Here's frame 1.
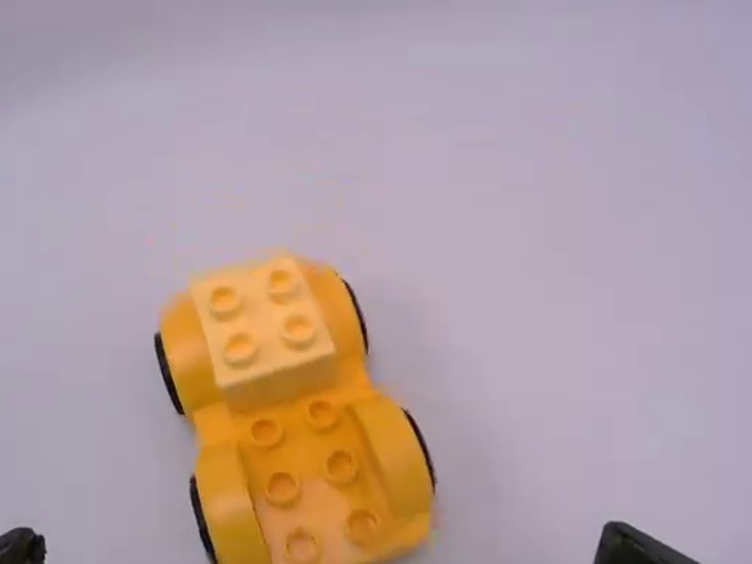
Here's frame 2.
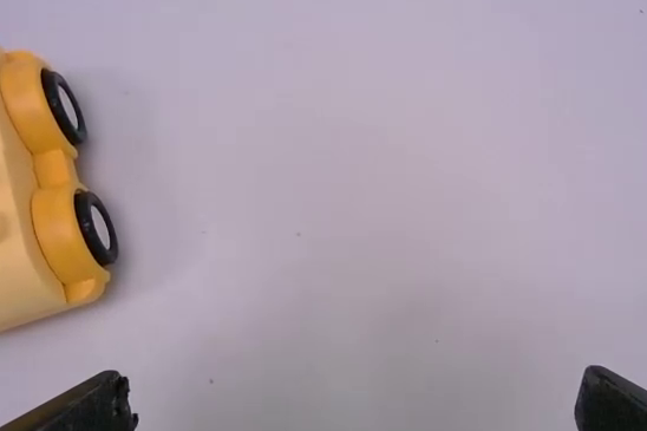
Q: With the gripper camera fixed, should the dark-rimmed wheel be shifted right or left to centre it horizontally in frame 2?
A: Right
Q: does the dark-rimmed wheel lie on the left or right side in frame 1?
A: Left
